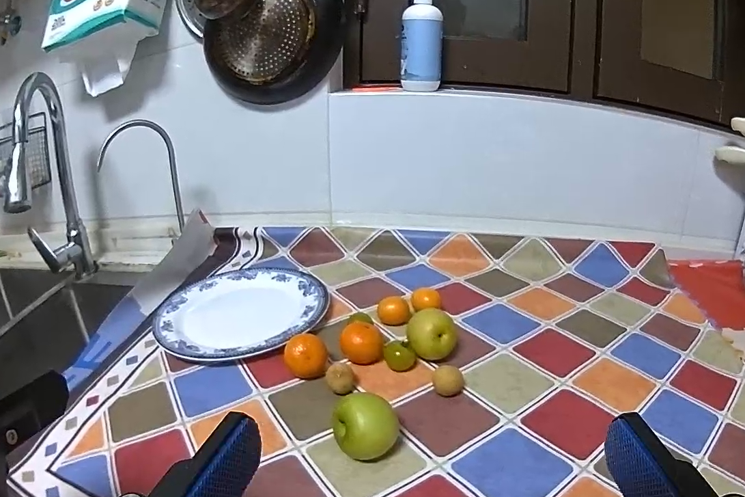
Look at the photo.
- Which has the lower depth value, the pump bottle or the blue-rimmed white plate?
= blue-rimmed white plate
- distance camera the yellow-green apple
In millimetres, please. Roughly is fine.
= 386
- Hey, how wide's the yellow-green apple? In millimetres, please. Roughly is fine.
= 52
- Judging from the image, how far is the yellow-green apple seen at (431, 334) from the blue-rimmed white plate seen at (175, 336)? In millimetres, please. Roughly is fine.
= 284
